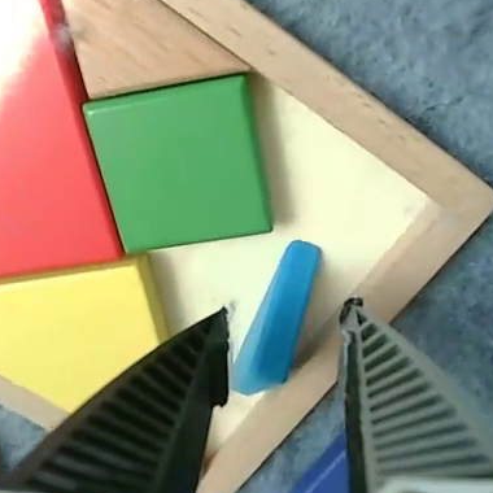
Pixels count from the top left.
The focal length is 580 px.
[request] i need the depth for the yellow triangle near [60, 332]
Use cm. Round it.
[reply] roughly 15 centimeters
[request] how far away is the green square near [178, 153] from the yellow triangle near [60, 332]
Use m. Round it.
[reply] roughly 0.06 meters
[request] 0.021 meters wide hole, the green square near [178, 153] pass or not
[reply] no
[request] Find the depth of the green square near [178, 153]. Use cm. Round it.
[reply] roughly 13 centimeters
